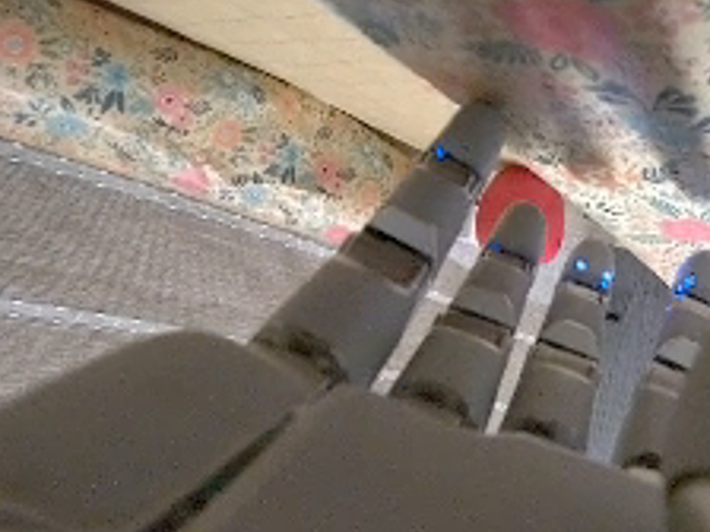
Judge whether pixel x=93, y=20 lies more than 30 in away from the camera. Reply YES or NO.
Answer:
NO
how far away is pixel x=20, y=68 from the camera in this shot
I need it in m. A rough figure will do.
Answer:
About 0.53 m
